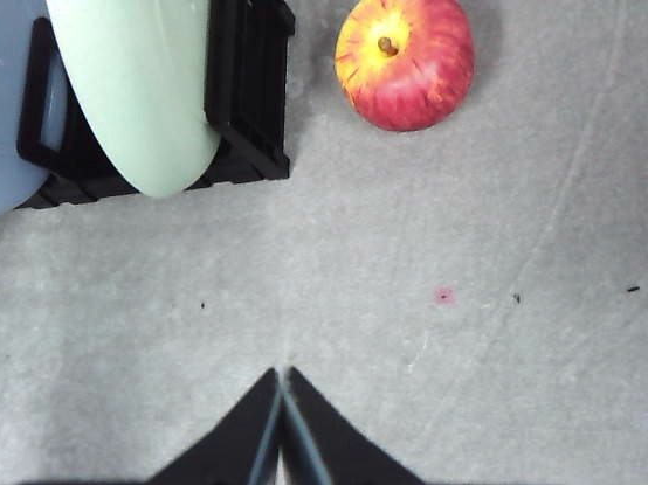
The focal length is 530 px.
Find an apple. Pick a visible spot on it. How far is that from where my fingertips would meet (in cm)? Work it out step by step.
Where the fingertips would meet: at (283, 380), depth: about 13.4 cm
Apple: at (406, 52), depth: about 26.6 cm
Forward = object depth - fingertip depth = 26.6 - 13.4 = 13.2 cm
Right of the fingertips: about 6.1 cm
Down from the fingertips: about -14.0 cm
Straight-line distance = sqrt(forward^2 + right^2 + down^2) = sqrt(13.2^2 + 6.1^2 + (-14.0)^2) = 20.2 cm
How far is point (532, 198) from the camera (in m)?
0.287
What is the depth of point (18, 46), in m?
0.353
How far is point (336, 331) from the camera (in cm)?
31.9
